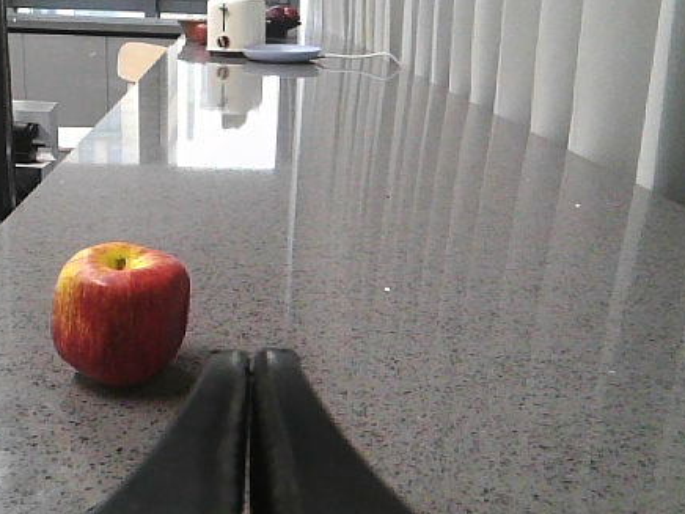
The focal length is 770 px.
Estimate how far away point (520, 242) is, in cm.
64.0
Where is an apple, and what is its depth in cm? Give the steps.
Pixel: (120, 301)
Endpoints: (109, 383), (129, 243)
Span in pixels = √((129 − 109)² + (383 − 243)²) = 141 px
Physical span ≈ 7.5 cm
Distance from the camera = focal length × physical span ÷ span in pixels = 770 × 7.5 ÷ 141 = 41.0 cm
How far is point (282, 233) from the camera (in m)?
0.648
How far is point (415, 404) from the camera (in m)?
0.385
